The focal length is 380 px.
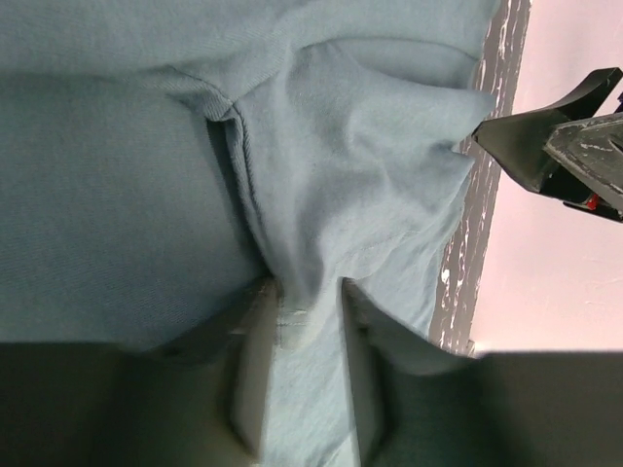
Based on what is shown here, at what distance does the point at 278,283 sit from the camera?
14.5 cm

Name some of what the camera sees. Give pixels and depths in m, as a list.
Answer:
- cloth (304, 321): 0.163 m

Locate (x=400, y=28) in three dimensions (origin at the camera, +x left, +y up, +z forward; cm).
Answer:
(-4.1, 9.8, 17.7)

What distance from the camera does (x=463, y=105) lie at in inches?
8.33

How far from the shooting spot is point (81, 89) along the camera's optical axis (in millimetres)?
82

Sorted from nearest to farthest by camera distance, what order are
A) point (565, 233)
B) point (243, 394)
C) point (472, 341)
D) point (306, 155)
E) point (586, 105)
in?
point (243, 394), point (306, 155), point (586, 105), point (565, 233), point (472, 341)

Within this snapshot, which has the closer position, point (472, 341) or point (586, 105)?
point (586, 105)

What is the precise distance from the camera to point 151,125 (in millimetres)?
97

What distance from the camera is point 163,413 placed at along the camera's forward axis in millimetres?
44

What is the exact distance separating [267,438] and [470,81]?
251 mm

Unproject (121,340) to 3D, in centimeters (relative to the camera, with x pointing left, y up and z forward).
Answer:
(5.4, -2.9, 10.5)

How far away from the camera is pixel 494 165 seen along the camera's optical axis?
444 mm

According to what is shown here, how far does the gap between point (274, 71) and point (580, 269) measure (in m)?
0.551

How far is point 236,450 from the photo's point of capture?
0.242 ft

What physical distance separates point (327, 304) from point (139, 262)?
0.311 ft

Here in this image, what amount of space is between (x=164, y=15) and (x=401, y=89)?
0.372 ft

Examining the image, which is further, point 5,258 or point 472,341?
point 472,341

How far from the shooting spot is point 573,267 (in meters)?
0.515
